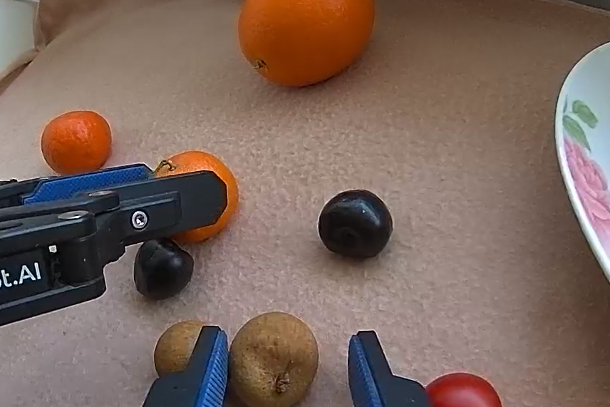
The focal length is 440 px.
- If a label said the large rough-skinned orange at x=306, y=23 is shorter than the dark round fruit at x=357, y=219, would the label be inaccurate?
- Yes.
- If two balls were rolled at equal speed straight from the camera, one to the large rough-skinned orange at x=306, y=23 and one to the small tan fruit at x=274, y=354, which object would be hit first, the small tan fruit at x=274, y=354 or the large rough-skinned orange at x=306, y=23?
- The small tan fruit.
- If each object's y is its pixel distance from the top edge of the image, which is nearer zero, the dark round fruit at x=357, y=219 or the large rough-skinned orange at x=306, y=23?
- The large rough-skinned orange.
